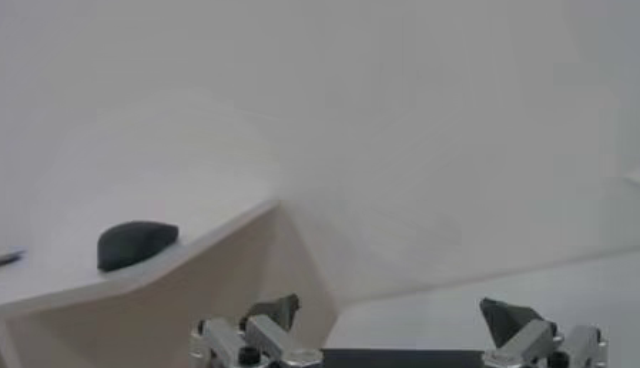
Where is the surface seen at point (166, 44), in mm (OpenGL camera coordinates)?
(-236, 214, -759)

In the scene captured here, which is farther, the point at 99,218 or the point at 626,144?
the point at 99,218

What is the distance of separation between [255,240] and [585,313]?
500 mm

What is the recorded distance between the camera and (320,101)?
71.2 cm

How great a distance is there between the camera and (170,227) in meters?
0.557

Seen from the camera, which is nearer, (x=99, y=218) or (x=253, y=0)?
(x=253, y=0)

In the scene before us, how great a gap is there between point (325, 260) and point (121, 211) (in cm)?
36.7

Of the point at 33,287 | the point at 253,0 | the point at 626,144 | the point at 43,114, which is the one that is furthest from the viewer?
the point at 43,114

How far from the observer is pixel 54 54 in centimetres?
81.3

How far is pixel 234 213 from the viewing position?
664 millimetres

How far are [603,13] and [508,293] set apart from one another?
0.395 meters

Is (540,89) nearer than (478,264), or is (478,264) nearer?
(540,89)

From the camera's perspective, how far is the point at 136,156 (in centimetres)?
81.6

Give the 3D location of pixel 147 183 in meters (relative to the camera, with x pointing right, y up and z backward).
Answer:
(-0.287, 0.001, -0.822)

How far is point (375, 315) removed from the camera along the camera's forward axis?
2.293 ft

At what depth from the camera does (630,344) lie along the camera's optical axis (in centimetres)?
41.7

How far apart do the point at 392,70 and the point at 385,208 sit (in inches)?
8.10

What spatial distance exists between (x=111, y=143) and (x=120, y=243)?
374mm

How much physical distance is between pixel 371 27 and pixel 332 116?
0.453ft

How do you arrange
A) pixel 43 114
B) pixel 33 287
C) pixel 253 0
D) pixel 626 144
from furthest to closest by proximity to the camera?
pixel 43 114
pixel 253 0
pixel 626 144
pixel 33 287

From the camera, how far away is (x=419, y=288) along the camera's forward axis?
2.383 feet

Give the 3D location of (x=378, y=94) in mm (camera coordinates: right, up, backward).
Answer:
(86, 130, -687)

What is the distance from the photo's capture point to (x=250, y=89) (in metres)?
0.738
